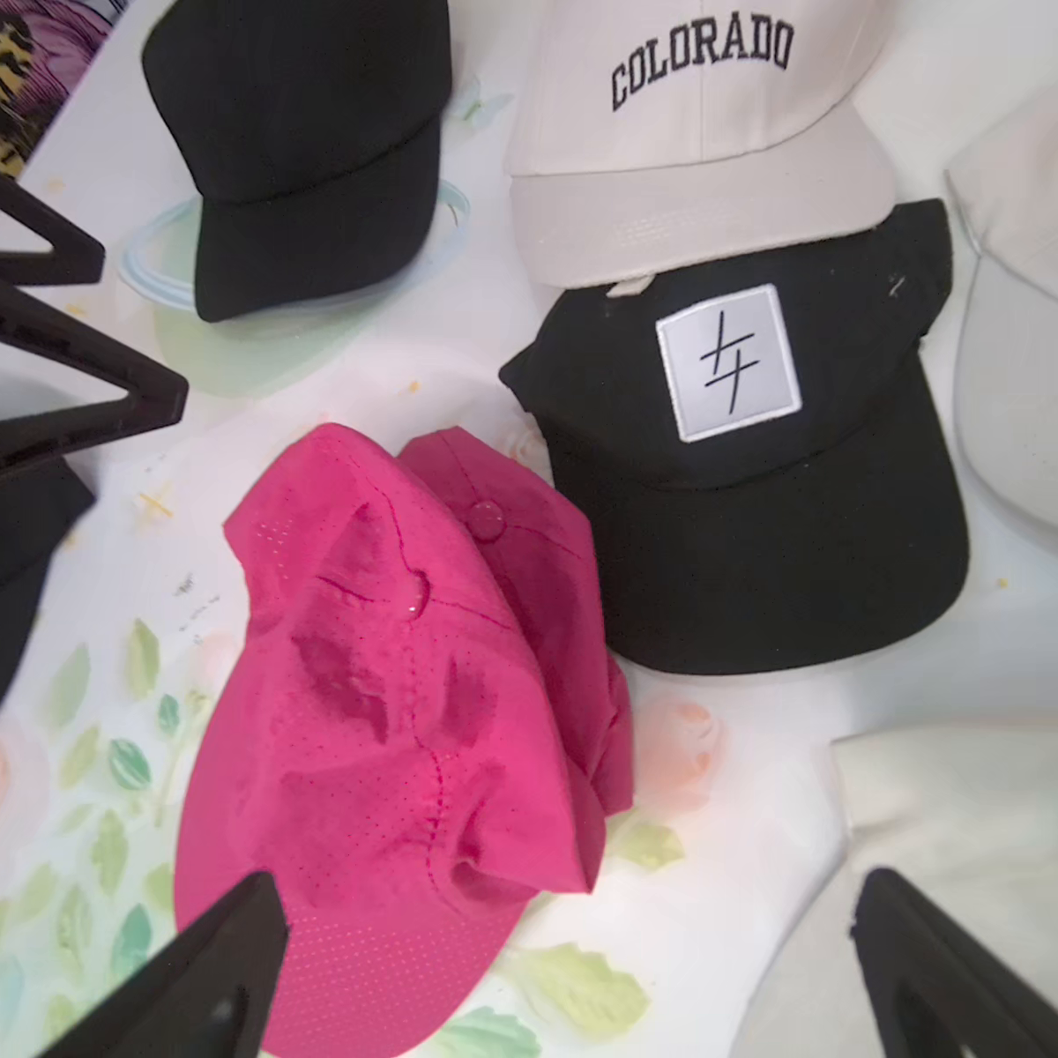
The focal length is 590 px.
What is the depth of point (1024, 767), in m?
0.187
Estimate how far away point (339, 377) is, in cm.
33.9
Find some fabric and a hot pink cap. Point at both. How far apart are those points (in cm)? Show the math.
Fabric: pixel (693, 148), depth ≈ 29.1 cm
Hot pink cap: pixel (411, 773), depth ≈ 18.4 cm
Difference in the image plane ≈ 27.3 cm
Depth difference = 29.1 − 18.4 = 10.7 cm
Total distance = √(difference in the image plane² + depth difference²) = √(27.3² + 10.7²) = 29.3 cm
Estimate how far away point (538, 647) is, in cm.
22.3
